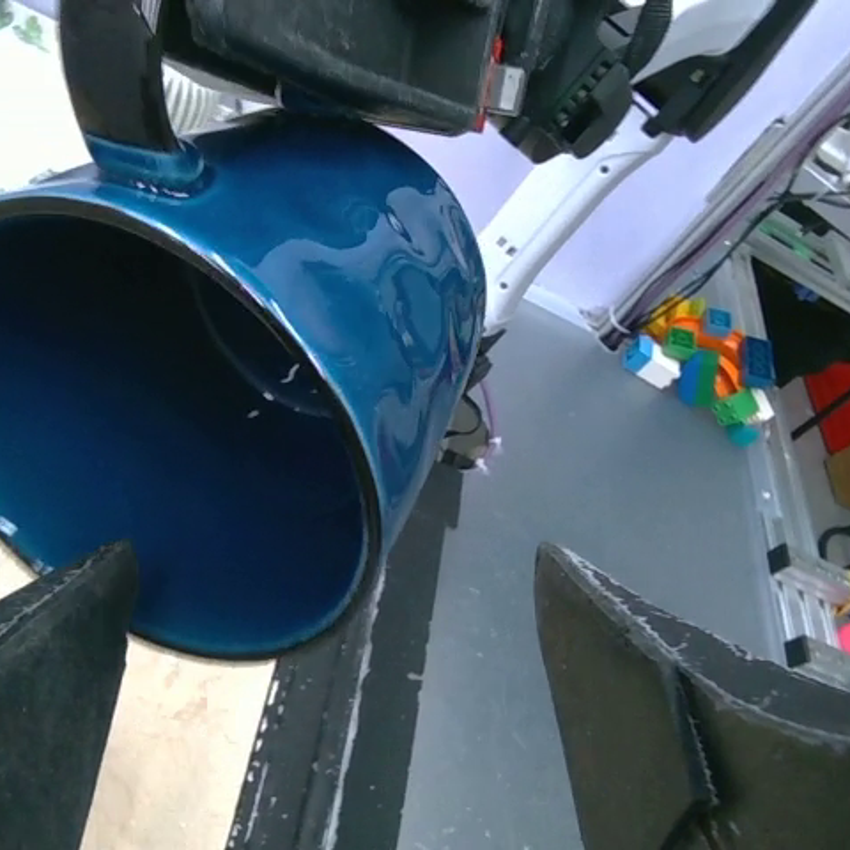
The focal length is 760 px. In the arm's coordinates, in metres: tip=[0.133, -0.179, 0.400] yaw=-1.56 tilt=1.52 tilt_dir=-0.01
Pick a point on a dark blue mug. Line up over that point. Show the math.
Dark blue mug: pixel (193, 317)
Spot straight below the gripper: (331, 560)
Error right in the picture ≈ -0.035 m
Error up in the picture ≈ 0.055 m
Picture right, in the arm's axes = (cos(yaw), sin(yaw)) = (cos(-1.56), sin(-1.56)) = (0.011, -1.000)
Picture up, in the arm's axes = (-sin(yaw), cos(yaw)) = (1.000, 0.011)
Move = error right · picture right + error up · picture up = -0.035 · (0.011, -1.000) + 0.055 · (1.000, 0.011) = (0.055, 0.036) m
New position = tip + move = (0.133, -0.179) + (0.055, 0.036) = (0.188, -0.143) m
Length of the move = √(0.055² + 0.036²) = 0.066 m
Lined up before moving (within 0.02 m)? 0.066 ≥ 0.02, so no
